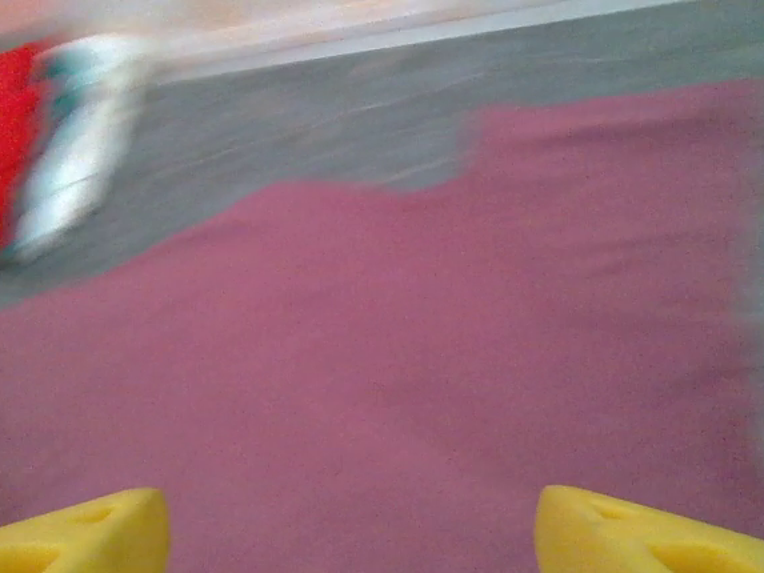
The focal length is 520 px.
- What's the distance between the gripper's fingertips and the maroon cloth at [351, 376] (metres)?
- 0.241 metres
